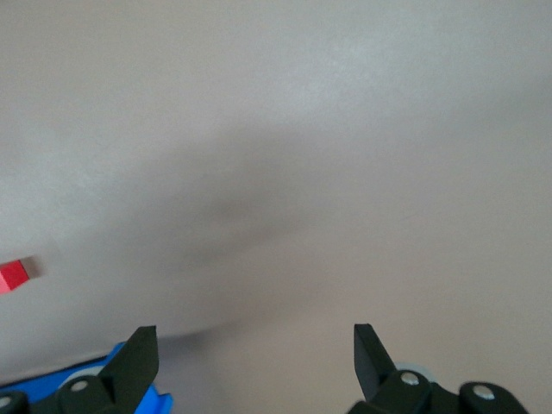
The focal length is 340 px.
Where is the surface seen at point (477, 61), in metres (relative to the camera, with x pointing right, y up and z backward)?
(0.249, 0.183, -0.412)

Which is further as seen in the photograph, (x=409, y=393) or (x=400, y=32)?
(x=400, y=32)

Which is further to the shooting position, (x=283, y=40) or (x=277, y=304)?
(x=277, y=304)

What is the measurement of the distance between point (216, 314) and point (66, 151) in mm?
317

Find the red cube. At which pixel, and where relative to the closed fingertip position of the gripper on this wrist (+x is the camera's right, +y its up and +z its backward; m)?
(15,274), offset (-0.373, -0.037, -0.320)

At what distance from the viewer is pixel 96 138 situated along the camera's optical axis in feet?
1.461

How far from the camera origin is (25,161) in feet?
1.493

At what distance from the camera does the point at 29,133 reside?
44.5 cm

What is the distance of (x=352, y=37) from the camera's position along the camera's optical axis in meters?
0.407

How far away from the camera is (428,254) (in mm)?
485

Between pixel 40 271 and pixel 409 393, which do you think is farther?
pixel 40 271

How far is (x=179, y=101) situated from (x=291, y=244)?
9.69 inches

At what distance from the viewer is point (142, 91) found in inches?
16.85

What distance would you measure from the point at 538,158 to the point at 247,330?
483mm

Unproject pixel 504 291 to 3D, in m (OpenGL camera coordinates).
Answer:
(0.342, -0.125, -0.500)

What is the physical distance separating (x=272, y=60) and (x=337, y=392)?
52.3 cm

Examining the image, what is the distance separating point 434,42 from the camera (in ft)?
1.335

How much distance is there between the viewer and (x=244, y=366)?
0.542 metres
